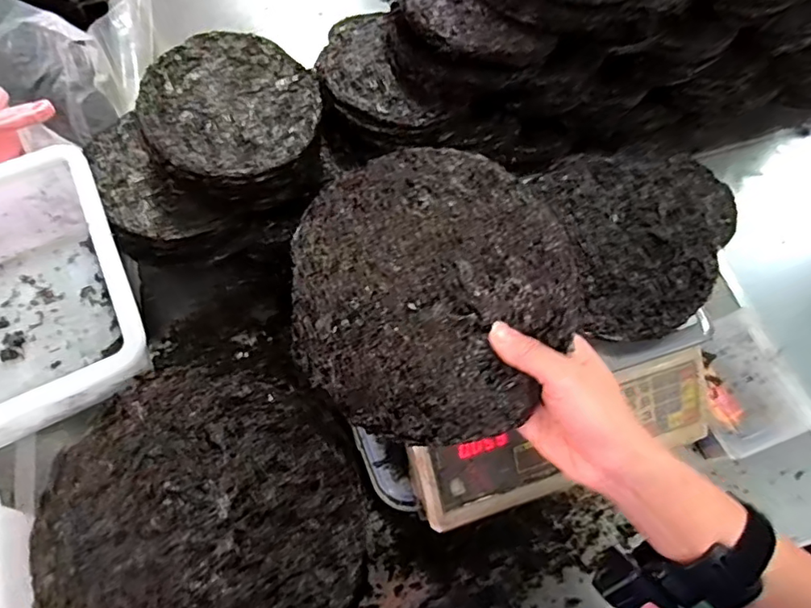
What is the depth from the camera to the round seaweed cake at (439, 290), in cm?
37.2
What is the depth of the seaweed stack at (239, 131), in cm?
68.1
